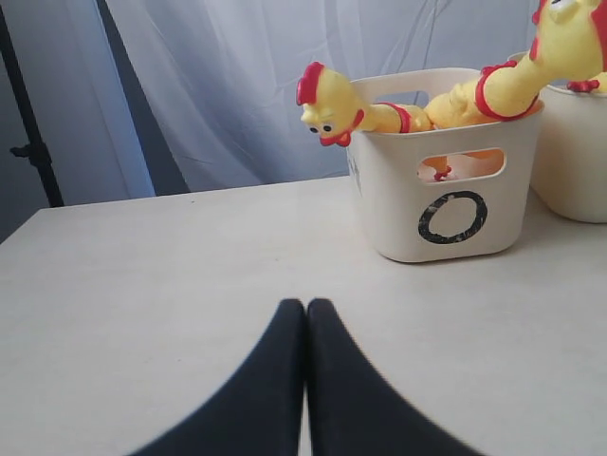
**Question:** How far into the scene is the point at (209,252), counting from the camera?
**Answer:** 54.8 cm.

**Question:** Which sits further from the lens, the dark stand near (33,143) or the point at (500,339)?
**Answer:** The dark stand near (33,143).

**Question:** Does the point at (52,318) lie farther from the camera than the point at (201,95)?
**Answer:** No.

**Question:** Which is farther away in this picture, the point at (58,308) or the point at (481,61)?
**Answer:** The point at (481,61).

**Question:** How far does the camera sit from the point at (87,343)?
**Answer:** 43.2 cm.

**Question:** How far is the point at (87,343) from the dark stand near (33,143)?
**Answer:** 50.4 cm.

